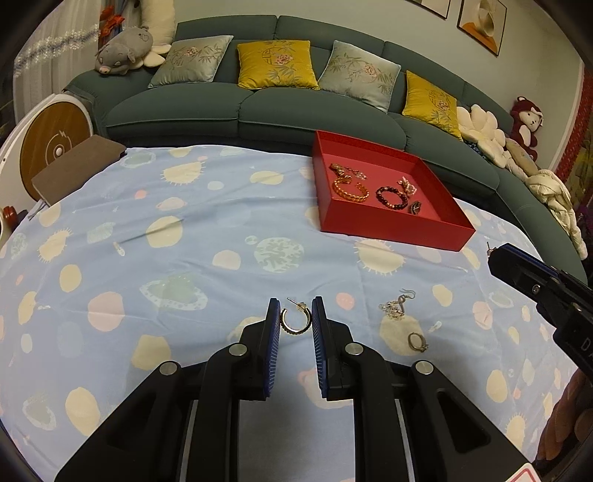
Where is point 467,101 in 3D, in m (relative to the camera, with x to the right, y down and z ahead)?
(1.285, -1.118, 1.098)

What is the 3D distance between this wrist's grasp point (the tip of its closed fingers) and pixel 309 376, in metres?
0.07

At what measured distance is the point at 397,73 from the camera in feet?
3.20

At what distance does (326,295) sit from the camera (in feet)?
0.72

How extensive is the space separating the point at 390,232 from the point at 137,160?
440mm

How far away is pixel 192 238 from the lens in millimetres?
235

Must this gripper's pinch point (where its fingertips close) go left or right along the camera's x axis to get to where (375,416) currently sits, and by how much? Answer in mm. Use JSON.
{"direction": "right", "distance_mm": 21}

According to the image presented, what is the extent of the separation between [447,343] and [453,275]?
11.2 centimetres

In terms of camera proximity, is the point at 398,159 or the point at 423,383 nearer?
the point at 423,383

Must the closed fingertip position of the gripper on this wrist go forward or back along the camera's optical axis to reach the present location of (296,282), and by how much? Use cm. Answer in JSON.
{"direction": "forward", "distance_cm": 9.2}

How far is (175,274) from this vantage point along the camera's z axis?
20.0 centimetres

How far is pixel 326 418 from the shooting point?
14.0cm

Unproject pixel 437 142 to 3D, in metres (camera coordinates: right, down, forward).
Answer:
(0.660, -0.505, 0.856)

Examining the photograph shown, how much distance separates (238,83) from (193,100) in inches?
12.65

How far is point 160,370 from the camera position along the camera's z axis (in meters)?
0.06

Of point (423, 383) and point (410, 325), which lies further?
point (410, 325)

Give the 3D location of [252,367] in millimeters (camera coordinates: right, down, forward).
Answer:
(-16, 42, 74)

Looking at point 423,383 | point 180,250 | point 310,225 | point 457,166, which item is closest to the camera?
point 423,383

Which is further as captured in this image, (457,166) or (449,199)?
(457,166)

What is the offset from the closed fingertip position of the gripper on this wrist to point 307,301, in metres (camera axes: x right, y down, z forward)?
(0.009, 0.013, 0.080)

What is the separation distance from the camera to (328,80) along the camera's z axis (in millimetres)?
996

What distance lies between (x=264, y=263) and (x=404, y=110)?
4.321 feet

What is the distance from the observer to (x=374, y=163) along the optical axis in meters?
0.45

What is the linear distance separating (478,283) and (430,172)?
0.24m

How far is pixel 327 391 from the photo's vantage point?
6.6cm

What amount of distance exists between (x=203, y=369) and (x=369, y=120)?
1.00 metres

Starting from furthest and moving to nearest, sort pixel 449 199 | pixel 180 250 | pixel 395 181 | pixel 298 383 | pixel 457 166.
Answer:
pixel 457 166 → pixel 395 181 → pixel 449 199 → pixel 180 250 → pixel 298 383
